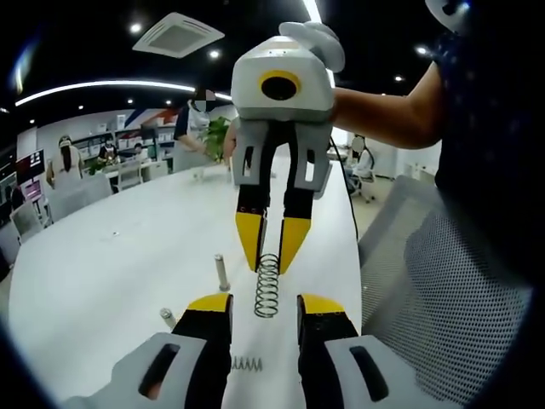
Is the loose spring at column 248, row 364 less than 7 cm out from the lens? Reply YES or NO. NO
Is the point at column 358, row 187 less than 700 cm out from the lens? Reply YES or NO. YES
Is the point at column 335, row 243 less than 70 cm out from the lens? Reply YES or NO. YES
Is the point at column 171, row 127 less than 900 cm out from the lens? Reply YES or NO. YES
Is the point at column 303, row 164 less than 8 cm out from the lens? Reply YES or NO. NO
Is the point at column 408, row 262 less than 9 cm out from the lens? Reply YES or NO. NO
